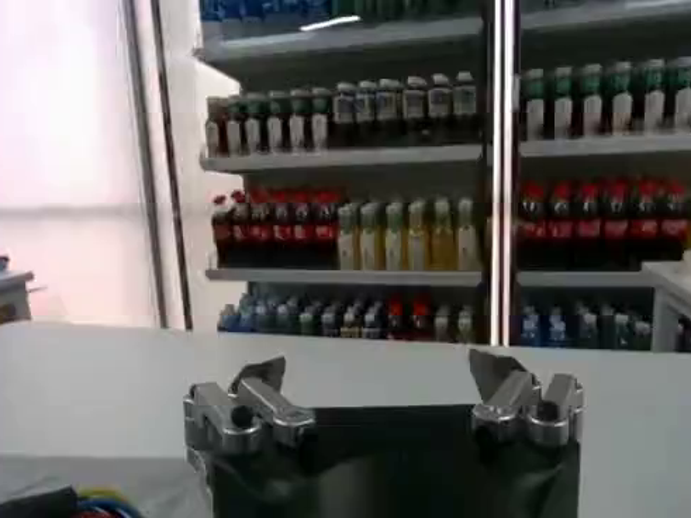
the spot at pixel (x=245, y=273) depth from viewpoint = 5.0 ft
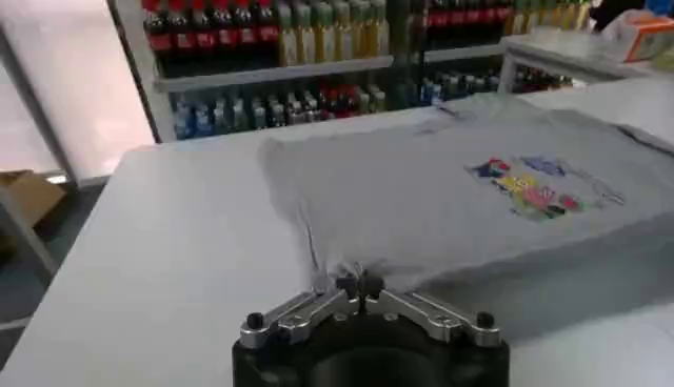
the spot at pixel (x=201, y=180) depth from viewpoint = 1.6 ft
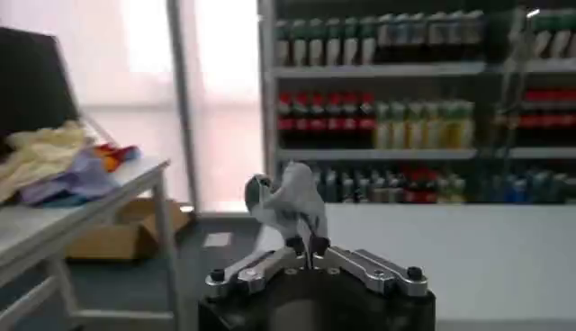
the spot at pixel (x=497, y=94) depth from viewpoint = 3.8 ft
